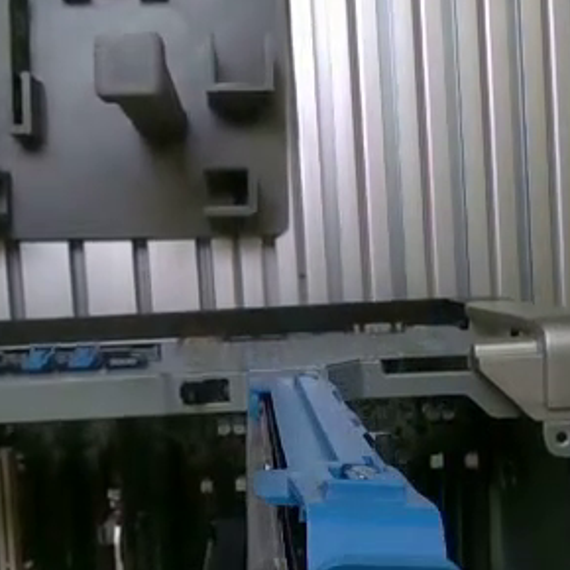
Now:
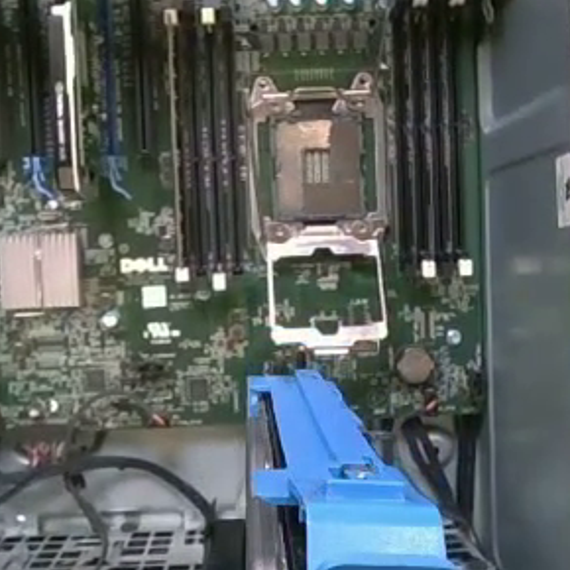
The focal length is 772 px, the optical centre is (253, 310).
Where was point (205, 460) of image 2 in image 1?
out of view
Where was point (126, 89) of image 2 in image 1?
[165, 536]
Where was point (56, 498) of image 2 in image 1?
out of view
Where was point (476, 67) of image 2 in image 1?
[488, 511]
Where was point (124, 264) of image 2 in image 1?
out of view
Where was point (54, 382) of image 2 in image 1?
out of view
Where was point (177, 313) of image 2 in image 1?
out of view
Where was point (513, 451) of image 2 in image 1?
out of view
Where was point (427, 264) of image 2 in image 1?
out of view
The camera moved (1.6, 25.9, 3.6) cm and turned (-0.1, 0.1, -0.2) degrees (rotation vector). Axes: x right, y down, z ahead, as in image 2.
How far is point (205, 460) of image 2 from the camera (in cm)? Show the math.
In image 1: out of view, so can't triangulate
Estimated depth ~ 45.4 cm
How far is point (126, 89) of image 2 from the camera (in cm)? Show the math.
In image 1: (165, 536)
Lens distortion: small
Without the rotation = (165, 536) rotated by (0.1, -0.1, 0.2) degrees = (163, 534)
Shift in y = 534 - 89 = 445 px
Pixels from centre = 534 - 310 = 224 px
Depth = (focal length * move down - pixels from centre * move ahead) / shift = (772 * 25.9 - 224 * 3.6) / 445 = (19994.8 - 806.4) / 445 = 19188.4 / 445 = 43.1 cm
